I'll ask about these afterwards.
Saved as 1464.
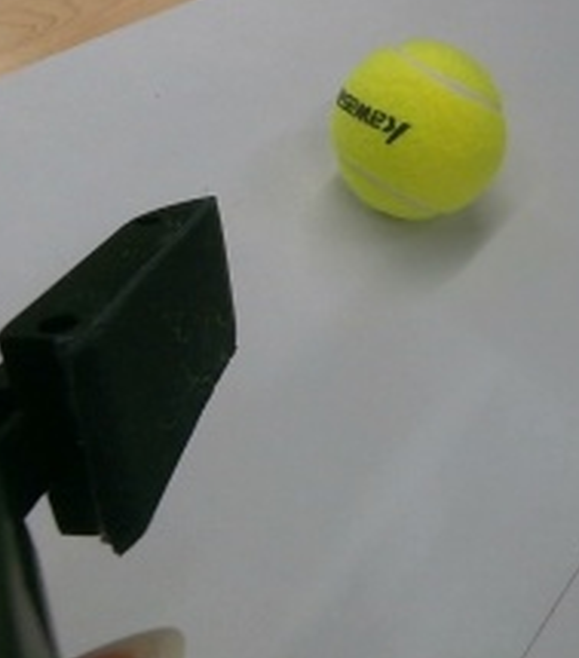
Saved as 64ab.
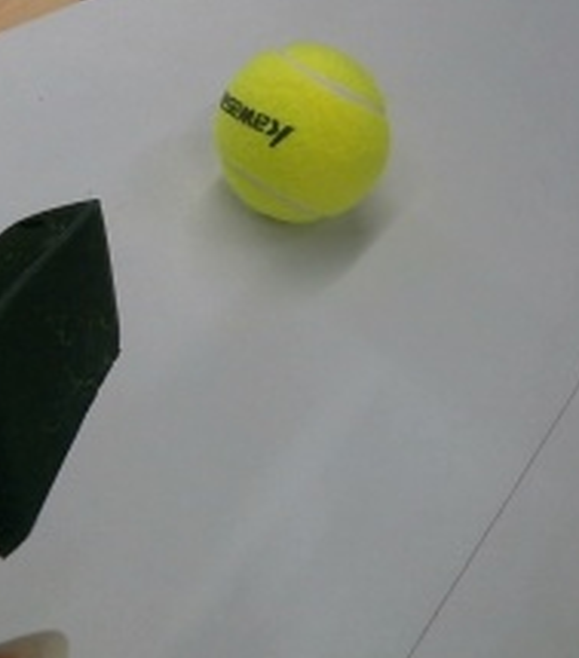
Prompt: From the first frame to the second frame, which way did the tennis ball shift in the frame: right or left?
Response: left

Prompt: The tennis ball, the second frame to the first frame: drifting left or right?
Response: right

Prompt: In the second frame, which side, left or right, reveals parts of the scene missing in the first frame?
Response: right

